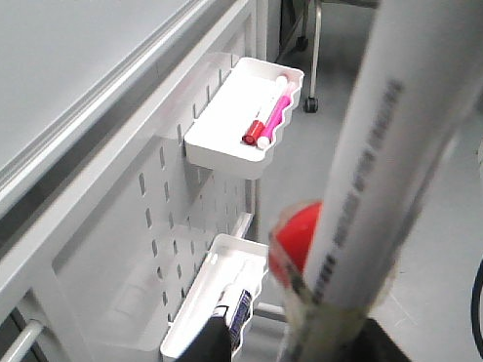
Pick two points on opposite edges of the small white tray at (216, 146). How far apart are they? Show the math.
Actual span ≈ 9.1 cm
Opposite edges: (212, 100), (282, 133)
Apparent span = sqrt((282 - 212)^2 + (133 - 100)^2) = 77 px
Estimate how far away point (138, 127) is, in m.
0.371
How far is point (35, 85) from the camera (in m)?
0.256
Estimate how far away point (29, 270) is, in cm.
27.6
